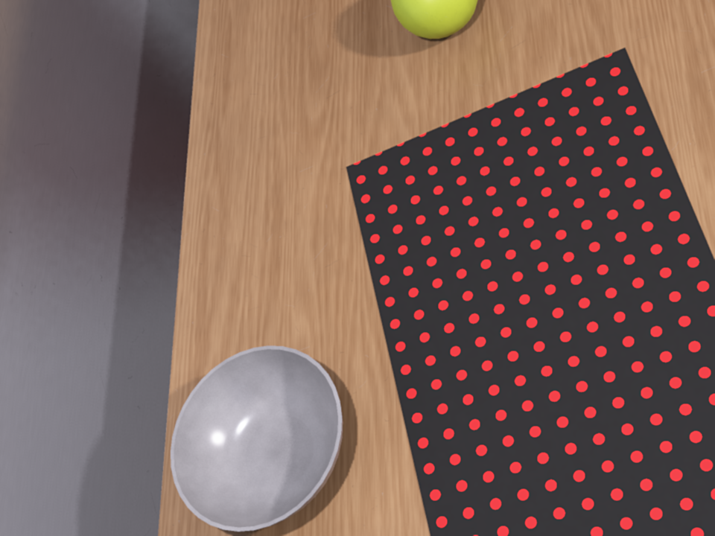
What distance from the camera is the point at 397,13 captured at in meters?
1.023

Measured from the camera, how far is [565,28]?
3.281 feet

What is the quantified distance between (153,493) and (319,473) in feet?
1.149

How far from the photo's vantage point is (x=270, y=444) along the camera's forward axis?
3.059 ft

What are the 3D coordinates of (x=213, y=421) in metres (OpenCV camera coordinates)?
(-0.117, 0.125, 0.943)

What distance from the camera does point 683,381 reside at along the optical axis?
0.821 m

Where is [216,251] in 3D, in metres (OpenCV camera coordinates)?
(-0.127, -0.015, 1.050)

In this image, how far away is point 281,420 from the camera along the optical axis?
938 millimetres

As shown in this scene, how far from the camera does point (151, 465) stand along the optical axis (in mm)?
1195

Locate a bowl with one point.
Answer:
[256, 438]

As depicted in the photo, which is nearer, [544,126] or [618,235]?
[618,235]

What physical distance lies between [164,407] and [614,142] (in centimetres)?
57.2

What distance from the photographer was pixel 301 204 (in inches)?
40.70

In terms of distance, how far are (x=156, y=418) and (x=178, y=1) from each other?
1.794ft

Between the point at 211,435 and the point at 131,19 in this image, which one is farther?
the point at 131,19

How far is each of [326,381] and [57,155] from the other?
1.387ft

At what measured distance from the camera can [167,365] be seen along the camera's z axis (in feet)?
4.146
